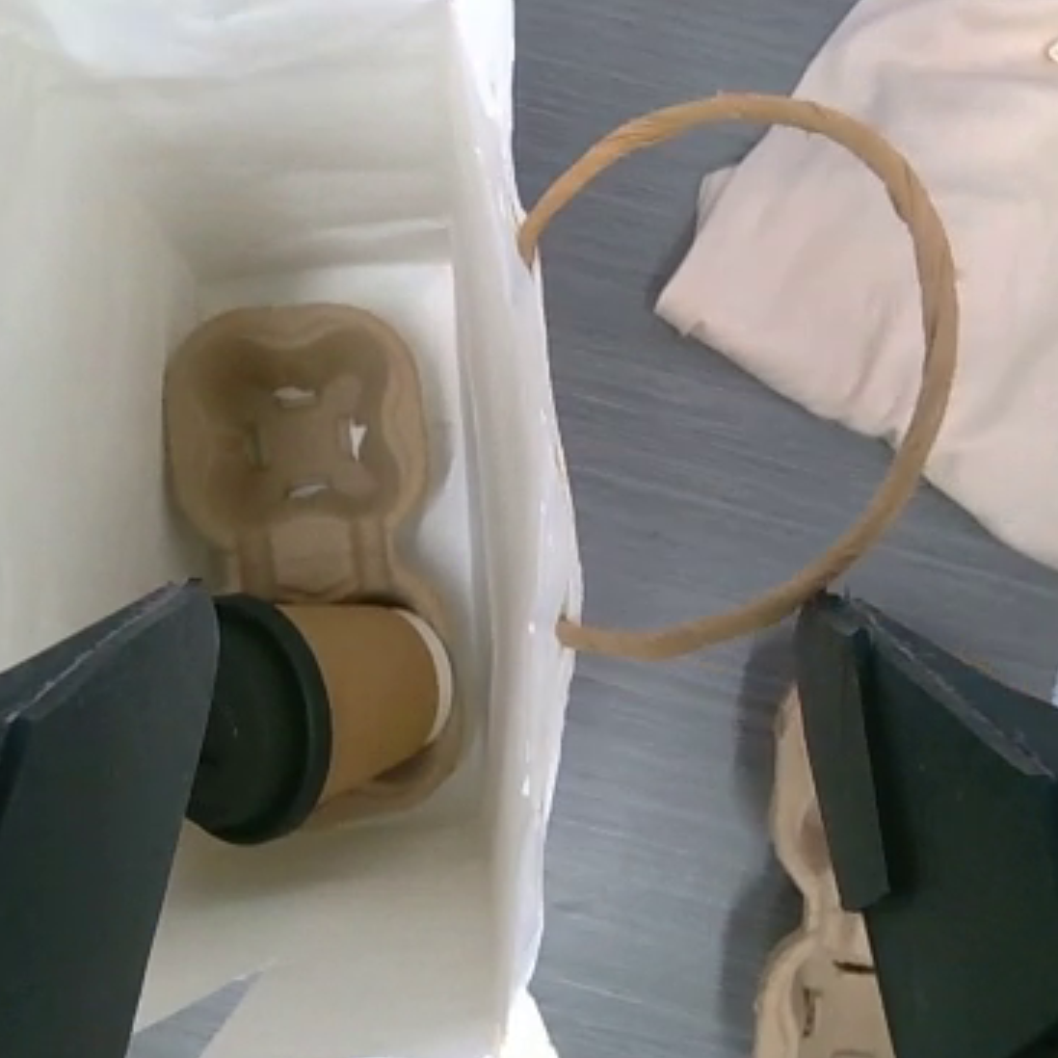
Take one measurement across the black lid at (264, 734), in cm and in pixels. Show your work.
Real size: about 7.9 cm
Edges: (250, 842), (281, 613)
Size in the image = sqrt((281 - 250)^2 + (842 - 613)^2) = 231 px
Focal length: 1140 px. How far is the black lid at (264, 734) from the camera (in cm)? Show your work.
Depth = focal length * real size / size in the image = 1140 * 7.9 / 231 = 39.0 cm
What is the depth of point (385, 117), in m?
0.34
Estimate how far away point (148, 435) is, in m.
0.44
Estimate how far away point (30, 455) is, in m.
0.33
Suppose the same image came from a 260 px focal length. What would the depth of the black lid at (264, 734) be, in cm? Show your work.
Depth = focal length * real size / size in the image = 260 * 7.9 / 231 = 8.9 cm
